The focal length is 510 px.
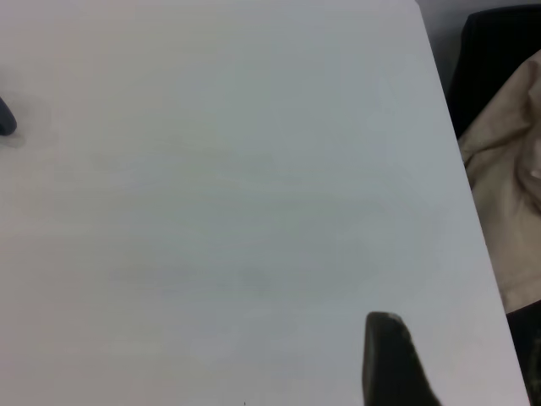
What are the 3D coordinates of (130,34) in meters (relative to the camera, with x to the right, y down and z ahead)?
(-0.171, -0.219, 0.656)

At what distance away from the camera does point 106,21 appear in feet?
2.175

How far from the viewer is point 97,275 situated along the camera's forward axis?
494 millimetres

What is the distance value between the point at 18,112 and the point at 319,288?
38.7cm

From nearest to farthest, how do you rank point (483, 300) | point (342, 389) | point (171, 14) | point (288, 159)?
point (342, 389), point (483, 300), point (288, 159), point (171, 14)

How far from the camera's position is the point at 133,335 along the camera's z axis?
46.8 cm

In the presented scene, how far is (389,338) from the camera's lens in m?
0.108

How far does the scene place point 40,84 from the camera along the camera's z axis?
603 millimetres

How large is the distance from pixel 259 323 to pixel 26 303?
21.5cm

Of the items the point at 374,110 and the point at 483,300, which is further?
the point at 374,110

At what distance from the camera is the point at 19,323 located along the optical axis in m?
0.466

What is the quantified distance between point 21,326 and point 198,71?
0.349 m

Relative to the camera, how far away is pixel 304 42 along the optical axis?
2.205ft

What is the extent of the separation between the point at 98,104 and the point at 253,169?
19.6 cm

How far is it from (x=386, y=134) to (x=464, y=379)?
28.1cm

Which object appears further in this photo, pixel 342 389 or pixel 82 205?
pixel 82 205

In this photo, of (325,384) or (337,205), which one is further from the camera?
(337,205)

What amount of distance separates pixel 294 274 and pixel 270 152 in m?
0.149

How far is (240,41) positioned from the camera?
664mm

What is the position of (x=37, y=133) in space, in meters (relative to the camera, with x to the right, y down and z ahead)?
(-0.250, -0.081, 0.569)

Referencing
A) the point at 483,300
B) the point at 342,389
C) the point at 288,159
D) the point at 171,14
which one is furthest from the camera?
the point at 171,14

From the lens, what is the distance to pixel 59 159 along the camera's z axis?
0.555 metres

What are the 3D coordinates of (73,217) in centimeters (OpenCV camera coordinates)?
(-19.4, 1.1, 52.2)
